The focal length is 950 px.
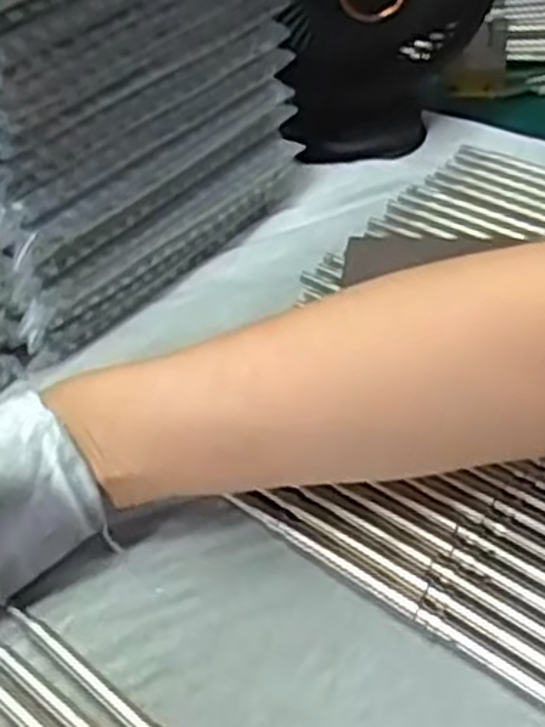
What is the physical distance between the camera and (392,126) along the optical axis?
58.6 centimetres

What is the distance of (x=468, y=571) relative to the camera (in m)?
0.366

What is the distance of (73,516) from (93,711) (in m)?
0.067

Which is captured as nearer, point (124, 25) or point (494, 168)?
point (124, 25)

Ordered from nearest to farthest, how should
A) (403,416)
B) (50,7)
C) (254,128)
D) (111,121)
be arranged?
(403,416), (50,7), (111,121), (254,128)

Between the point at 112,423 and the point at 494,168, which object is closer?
the point at 112,423

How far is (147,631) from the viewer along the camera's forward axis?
36.4cm

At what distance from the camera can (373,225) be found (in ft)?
1.749

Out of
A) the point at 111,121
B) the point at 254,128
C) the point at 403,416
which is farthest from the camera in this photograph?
the point at 254,128

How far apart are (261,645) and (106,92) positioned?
24.2cm

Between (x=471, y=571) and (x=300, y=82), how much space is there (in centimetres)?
30.7

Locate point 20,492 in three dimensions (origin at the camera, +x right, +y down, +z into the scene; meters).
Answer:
(-0.089, 0.045, 0.339)

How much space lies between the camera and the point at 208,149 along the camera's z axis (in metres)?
0.487

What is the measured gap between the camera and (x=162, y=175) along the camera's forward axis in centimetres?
46.4

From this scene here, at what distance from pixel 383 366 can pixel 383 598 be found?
9.3cm

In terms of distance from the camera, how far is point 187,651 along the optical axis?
0.357 metres

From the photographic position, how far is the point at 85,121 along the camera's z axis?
1.368 ft

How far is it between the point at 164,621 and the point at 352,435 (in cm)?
10.3

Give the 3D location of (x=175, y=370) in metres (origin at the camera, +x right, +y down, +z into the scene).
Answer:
(-0.036, 0.002, 0.350)

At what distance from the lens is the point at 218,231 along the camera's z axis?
534 mm

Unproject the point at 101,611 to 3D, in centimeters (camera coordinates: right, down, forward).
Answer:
(-6.6, 9.4, 37.1)

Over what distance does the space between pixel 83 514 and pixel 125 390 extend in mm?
48

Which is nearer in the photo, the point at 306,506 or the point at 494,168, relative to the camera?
the point at 306,506
